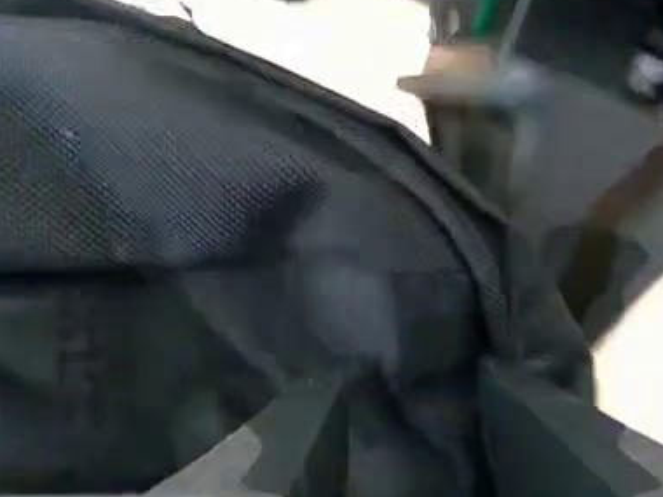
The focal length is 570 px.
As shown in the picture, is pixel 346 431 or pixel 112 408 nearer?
pixel 346 431

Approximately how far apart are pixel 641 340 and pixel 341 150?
13.4 centimetres

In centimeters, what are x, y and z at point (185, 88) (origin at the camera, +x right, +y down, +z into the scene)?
(-2.6, -2.9, 10.6)

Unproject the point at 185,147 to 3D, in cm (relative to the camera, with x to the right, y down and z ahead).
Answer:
(-2.6, -1.8, 10.3)

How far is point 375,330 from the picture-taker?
104 millimetres

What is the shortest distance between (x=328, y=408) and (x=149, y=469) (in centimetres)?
5.4

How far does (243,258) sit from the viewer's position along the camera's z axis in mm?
109

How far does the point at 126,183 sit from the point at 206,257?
0.062ft

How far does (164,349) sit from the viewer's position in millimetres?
113

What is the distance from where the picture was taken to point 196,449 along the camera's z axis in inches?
4.42

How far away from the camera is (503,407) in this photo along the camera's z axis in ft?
0.286

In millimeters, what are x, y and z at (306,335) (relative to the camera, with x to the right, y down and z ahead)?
(-5, 17, 109)

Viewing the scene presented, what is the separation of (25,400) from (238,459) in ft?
0.229

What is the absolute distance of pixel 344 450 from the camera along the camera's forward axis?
0.300ft

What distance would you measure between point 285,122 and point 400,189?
2.5 cm

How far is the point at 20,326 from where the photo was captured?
113mm

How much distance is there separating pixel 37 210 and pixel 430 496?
0.088m

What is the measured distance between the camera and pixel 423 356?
103 millimetres

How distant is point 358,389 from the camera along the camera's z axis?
0.343ft
